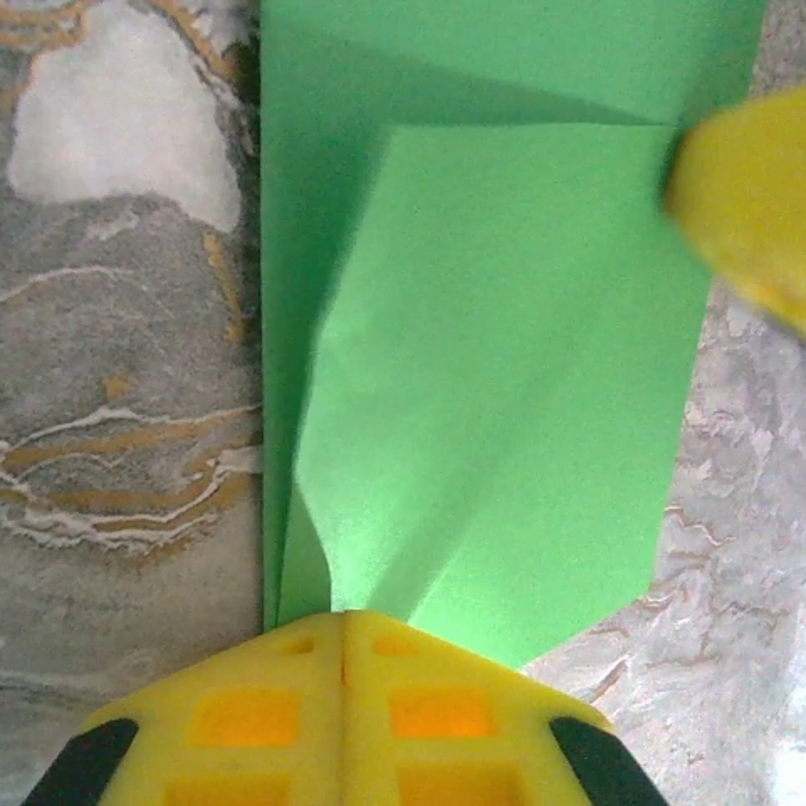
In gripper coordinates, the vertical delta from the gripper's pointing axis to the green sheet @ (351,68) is 7.4 cm up.
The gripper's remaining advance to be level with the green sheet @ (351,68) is 0.8 cm.
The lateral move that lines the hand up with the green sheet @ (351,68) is 0.1 cm right.
